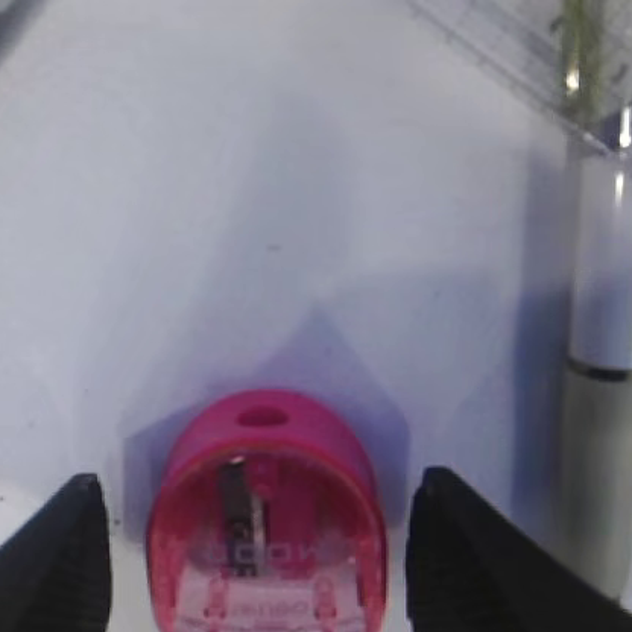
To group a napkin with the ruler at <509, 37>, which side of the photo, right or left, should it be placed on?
right

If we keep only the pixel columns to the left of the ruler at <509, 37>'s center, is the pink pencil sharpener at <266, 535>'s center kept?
yes

